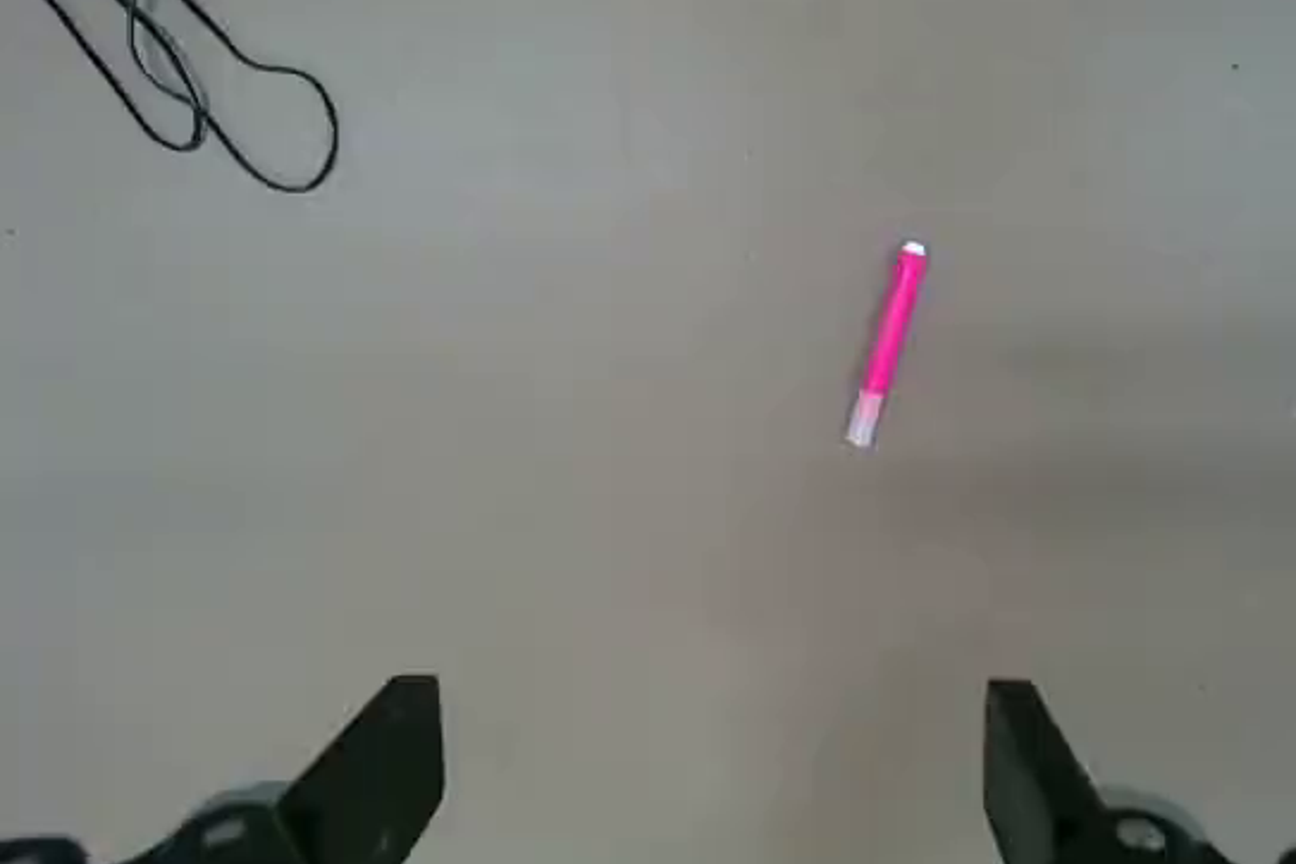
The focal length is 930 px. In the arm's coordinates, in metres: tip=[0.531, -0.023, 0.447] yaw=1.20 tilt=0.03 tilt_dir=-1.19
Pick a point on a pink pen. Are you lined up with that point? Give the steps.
Pink pen: at (884, 344)
Where the gripper would land: (781, 370)
Error right in the image ~ 0.065 m
Error up in the image ~ 0.018 m
Image right, in the arm's axes = (cos(yaw), sin(yaw)) = (cos(1.20), sin(1.20)) = (0.362, 0.932)
Image up, in the arm's axes = (-sin(yaw), cos(yaw)) = (-0.932, 0.362)
Move = error right * image right + error up * image up = 0.065 * (0.362, 0.932) + 0.018 * (-0.932, 0.362) = (0.007, 0.067) m
Target = tip + move = (0.531, -0.023) + (0.007, 0.067) = (0.538, 0.044) m
Distance to move = sqrt(0.007**2 + 0.067**2) = 0.067 m
Lined up (within 0.02 m)? 0.067 >= 0.02, so no
